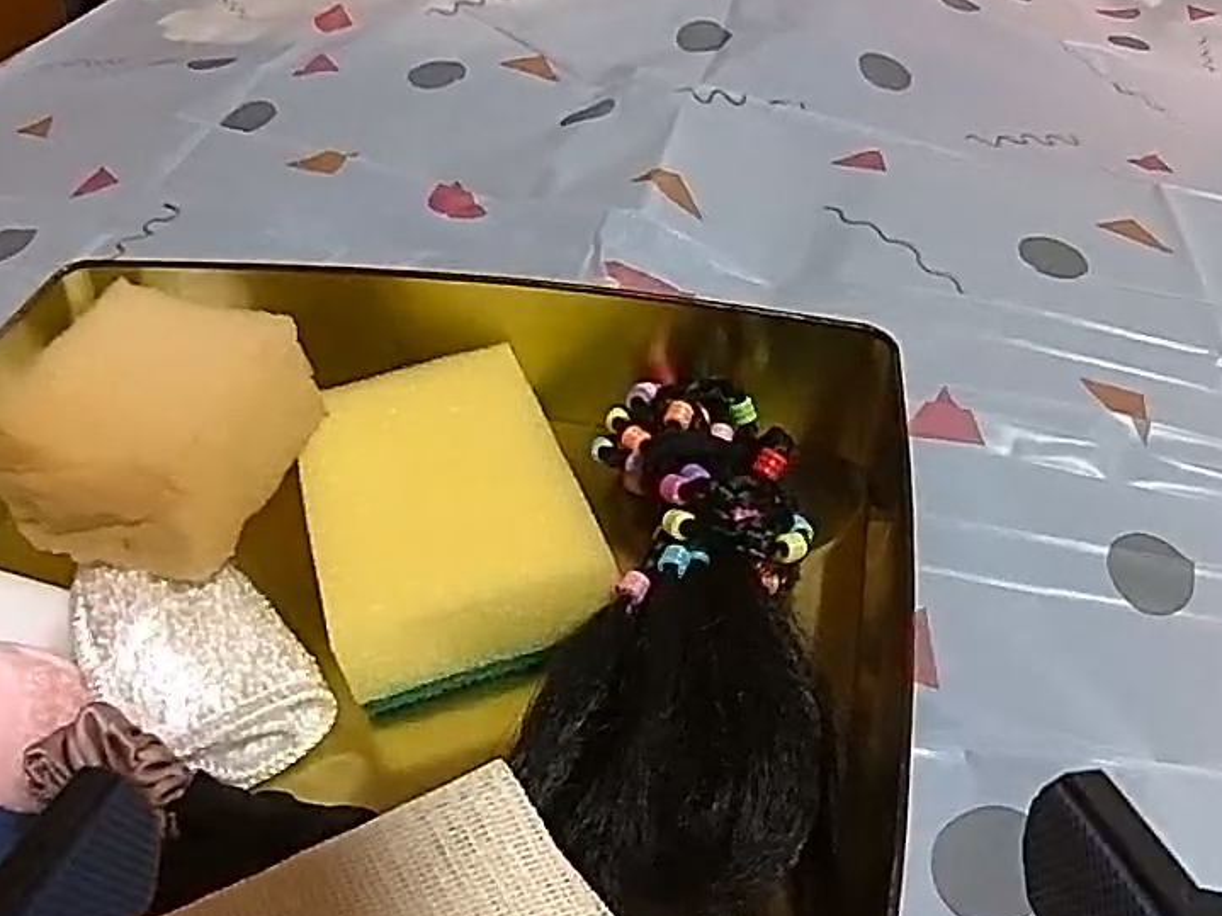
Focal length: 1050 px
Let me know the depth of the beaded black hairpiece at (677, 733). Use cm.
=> 21.1 centimetres
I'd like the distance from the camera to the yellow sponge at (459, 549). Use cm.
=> 25.1 centimetres
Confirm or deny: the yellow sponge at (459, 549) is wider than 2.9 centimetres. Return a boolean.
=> true
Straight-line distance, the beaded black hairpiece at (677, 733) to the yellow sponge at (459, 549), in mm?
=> 73 millimetres
